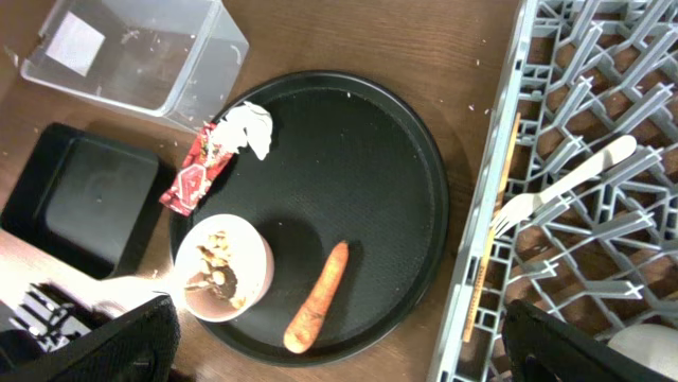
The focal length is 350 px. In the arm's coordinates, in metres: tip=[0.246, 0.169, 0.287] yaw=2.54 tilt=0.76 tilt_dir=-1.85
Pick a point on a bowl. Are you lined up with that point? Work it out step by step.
Bowl: at (250, 263)
Spot straight below the gripper: (415, 298)
Gap right in the picture ≈ -0.185 m
Gap up in the picture ≈ 0.038 m
Picture right, in the arm's axes = (cos(yaw), sin(yaw)) = (cos(2.54), sin(2.54)) = (-0.824, 0.566)
Picture up, in the arm's axes = (-sin(yaw), cos(yaw)) = (-0.566, -0.824)
Move = gap right × picture right + gap up × picture up = -0.185 × (-0.824, 0.566) + 0.038 × (-0.566, -0.824) = (0.131, -0.136) m
Goal = tip + move = (0.246, 0.169) + (0.131, -0.136) = (0.377, 0.033) m
Length of the move = √(0.131² + (-0.136)²) = 0.189 m
Lined up (within 0.02 m)? 0.189 ≥ 0.02, so no
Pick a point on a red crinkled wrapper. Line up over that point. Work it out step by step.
Red crinkled wrapper: at (192, 185)
Spot straight below the gripper: (415, 298)
Gap right in the picture ≈ -0.283 m
Gap up in the picture ≈ 0.143 m
Picture right, in the arm's axes = (cos(yaw), sin(yaw)) = (cos(2.54), sin(2.54)) = (-0.824, 0.566)
Picture up, in the arm's axes = (-sin(yaw), cos(yaw)) = (-0.566, -0.824)
Move = gap right × picture right + gap up × picture up = -0.283 × (-0.824, 0.566) + 0.143 × (-0.566, -0.824) = (0.152, -0.278) m
Goal = tip + move = (0.246, 0.169) + (0.152, -0.278) = (0.398, -0.109) m
Length of the move = √(0.152² + (-0.278)²) = 0.317 m
Lined up before moving (within 0.02 m)? 0.317 ≥ 0.02, so no
